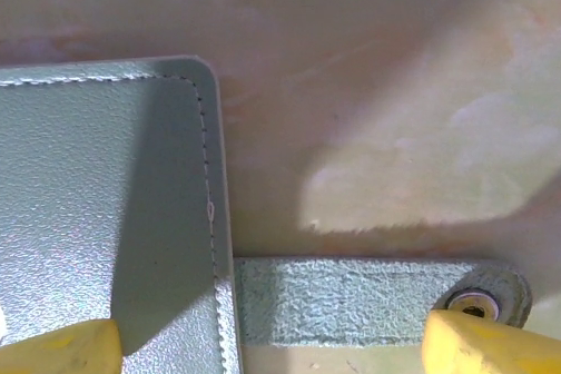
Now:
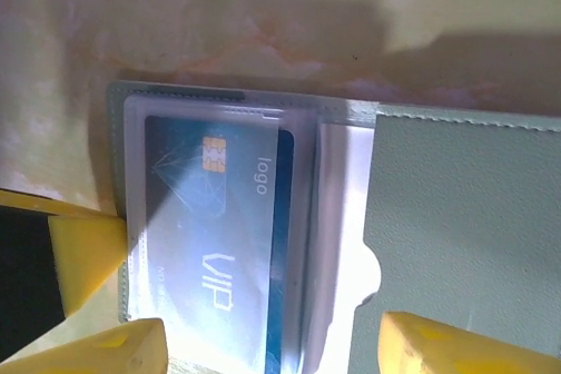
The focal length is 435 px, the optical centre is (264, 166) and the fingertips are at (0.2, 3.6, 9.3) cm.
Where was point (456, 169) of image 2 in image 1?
[35, 151]
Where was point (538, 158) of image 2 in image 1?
[122, 119]
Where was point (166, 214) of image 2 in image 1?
out of view
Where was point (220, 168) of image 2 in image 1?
out of view
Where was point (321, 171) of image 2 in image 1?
out of view
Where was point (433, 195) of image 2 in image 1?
[21, 191]
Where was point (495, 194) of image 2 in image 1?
[90, 175]
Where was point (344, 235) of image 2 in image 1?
out of view
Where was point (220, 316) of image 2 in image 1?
out of view
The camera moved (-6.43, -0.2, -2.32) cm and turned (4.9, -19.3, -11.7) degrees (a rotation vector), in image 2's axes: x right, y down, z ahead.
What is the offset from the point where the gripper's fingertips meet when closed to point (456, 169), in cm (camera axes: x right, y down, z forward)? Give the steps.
Same point in image 1: (35, 151)
Lens distortion: small
With the camera's turn undone = (35, 151) rotated by (-4.9, 19.3, 11.7) degrees = (202, 161)
Parallax in x = 202 - 456 = -254 px
Pixels from centre = 202 - 264 = -62 px
Depth = (focal length * move right - pixels from centre * move ahead) / parallax = (435 * (-6.43) - (-62) * (-2.32)) / (-254) = (-2797.05 - 143.84) / (-254) = -2940.89 / (-254) = 11.6 cm
Right of the camera = (x - centre x) * depth / focal length = (456 - 264) * 11.6 / 435 = 5.1 cm
Down from the camera = (y - centre y) * depth / focal length = (169 - 166) * 11.6 / 435 = 0.1 cm
From the fingertips = (right, down, depth) - fingertips = (5.1, 0.1, 11.6) - (0.2, 3.6, 9.3) = (4.9, -3.5, 2.3) cm
Between the fingers? no
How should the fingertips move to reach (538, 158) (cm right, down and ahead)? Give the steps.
Same point in image 1: (122, 119)
Lens distortion: small
With the camera's turn undone = (122, 119) rotated by (-4.9, 19.3, 11.7) degrees = (281, 146)
Parallax in x = 281 - 538 = -257 px
Pixels from centre = 281 - 264 = 17 px
Depth = (focal length * move right - pixels from centre * move ahead) / parallax = (435 * (-6.43) - 17 * (-2.32)) / (-257) = (-2797.05 - (-39.44)) / (-257) = -2757.61 / (-257) = 10.7 cm
Right of the camera = (x - centre x) * depth / focal length = (538 - 264) * 10.7 / 435 = 6.7 cm
Down from the camera = (y - centre y) * depth / focal length = (158 - 166) * 10.7 / 435 = -0.2 cm
From the fingertips = (right, down, depth) - fingertips = (6.7, -0.2, 10.7) - (0.2, 3.6, 9.3) = (6.5, -3.8, 1.4) cm
Between the fingers? no
